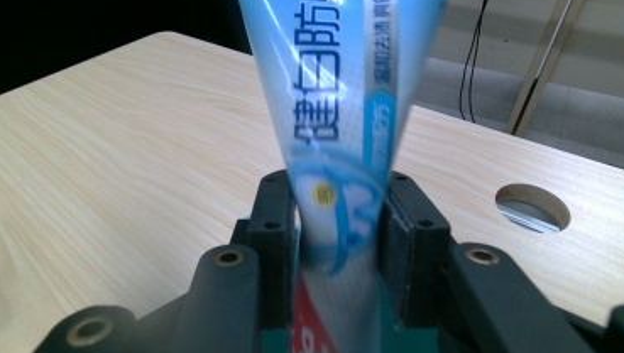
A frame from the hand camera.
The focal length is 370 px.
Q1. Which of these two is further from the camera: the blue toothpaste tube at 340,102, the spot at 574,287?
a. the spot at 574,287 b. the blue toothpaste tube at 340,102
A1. a

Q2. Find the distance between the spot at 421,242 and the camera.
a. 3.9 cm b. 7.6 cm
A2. b

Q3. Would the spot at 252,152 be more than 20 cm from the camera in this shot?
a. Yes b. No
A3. a

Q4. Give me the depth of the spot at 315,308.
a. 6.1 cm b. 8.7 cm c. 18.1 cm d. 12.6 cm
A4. b

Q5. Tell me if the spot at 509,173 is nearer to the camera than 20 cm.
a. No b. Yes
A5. a

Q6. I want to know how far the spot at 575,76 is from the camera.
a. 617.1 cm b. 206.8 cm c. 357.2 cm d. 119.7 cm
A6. d

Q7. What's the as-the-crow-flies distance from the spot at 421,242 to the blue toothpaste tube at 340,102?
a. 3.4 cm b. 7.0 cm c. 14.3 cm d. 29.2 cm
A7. a

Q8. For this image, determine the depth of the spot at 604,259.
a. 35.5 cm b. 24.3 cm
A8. b

